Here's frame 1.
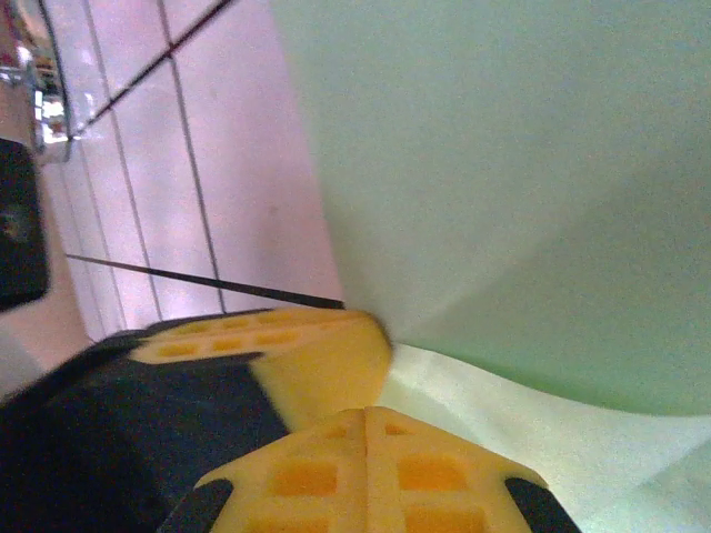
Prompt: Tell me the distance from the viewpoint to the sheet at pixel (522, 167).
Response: about 83 millimeters

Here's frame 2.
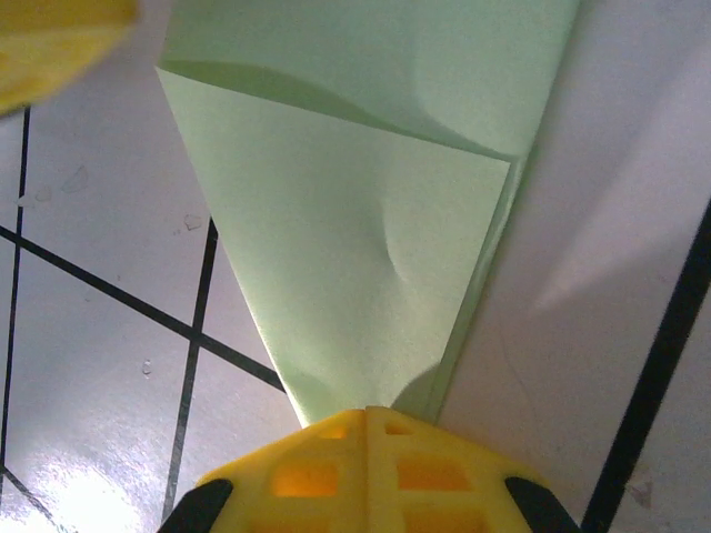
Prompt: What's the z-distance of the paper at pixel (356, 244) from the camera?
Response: about 93 millimeters

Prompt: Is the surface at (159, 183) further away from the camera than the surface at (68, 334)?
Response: no

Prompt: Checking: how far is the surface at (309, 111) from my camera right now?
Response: about 96 millimeters

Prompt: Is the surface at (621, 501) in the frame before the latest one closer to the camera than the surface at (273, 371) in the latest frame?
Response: yes

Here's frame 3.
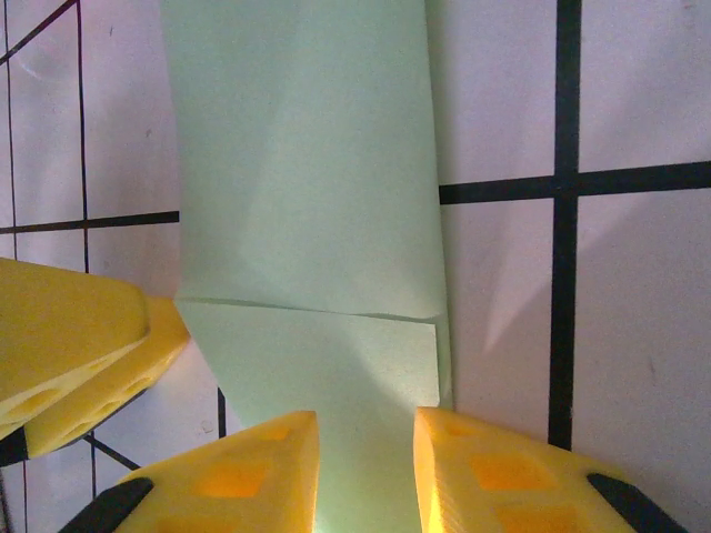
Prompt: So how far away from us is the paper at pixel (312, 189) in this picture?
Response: about 112 millimeters

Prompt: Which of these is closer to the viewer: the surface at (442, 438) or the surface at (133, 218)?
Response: the surface at (442, 438)

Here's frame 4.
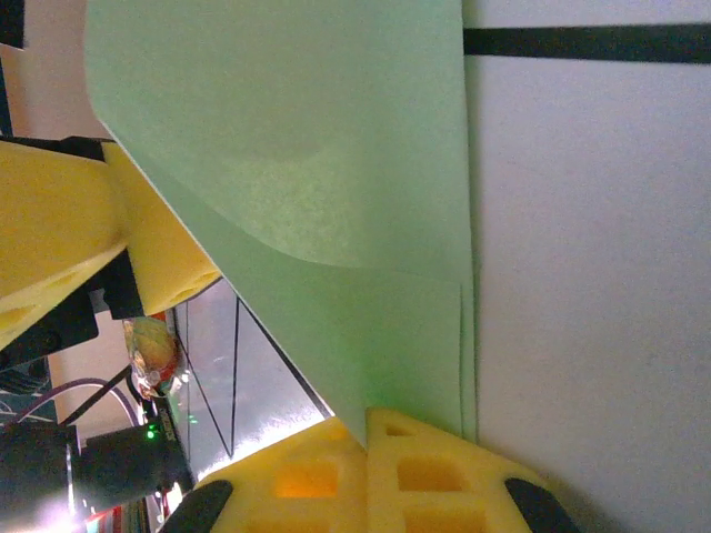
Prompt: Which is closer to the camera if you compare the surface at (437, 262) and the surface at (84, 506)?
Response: the surface at (437, 262)

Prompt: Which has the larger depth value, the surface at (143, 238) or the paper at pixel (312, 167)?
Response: the surface at (143, 238)

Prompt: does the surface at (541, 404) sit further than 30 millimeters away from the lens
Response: yes

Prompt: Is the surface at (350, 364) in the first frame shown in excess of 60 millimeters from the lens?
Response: yes

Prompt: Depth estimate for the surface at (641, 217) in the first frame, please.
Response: about 70 millimeters

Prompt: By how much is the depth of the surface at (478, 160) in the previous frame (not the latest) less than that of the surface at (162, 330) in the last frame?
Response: 234 millimeters

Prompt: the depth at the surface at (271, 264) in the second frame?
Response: about 105 millimeters

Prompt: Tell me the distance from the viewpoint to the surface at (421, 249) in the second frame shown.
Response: about 86 millimeters

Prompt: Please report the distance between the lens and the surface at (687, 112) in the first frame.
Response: about 63 millimeters

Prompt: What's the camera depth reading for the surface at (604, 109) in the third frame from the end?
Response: about 69 millimeters

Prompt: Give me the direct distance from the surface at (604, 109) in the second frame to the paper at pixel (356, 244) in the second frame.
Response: about 51 millimeters

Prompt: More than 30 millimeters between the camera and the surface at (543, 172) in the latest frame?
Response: yes

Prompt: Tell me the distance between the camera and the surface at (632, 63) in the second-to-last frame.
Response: about 69 millimeters

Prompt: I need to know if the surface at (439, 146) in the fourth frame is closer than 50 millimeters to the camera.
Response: no

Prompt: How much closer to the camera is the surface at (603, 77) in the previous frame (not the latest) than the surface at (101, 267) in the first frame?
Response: 304 millimeters

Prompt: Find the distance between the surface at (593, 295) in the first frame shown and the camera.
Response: about 79 millimeters

